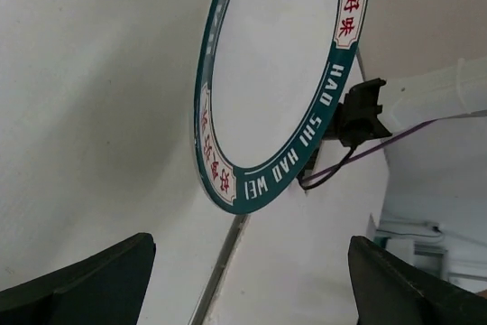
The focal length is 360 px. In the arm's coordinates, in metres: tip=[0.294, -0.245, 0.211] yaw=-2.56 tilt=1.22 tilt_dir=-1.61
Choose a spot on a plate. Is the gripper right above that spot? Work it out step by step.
Plate: at (280, 44)
Spot straight below the gripper: (28, 221)
Gap right in the image ≈ 0.059 m
Gap up in the image ≈ 0.107 m
Image right, in the arm's axes = (cos(yaw), sin(yaw)) = (cos(-2.56), sin(-2.56)) = (-0.836, -0.549)
Image up, in the arm's axes = (-sin(yaw), cos(yaw)) = (0.549, -0.836)
Move = gap right · image right + gap up · image up = 0.059 · (-0.836, -0.549) + 0.107 · (0.549, -0.836) = (0.009, -0.122) m
Target = tip + move = (0.294, -0.245) + (0.009, -0.122) = (0.303, -0.367) m
Length of the move = √(0.009² + (-0.122)²) = 0.122 m
Lined up (within 0.02 m)? 0.122 ≥ 0.02, so no
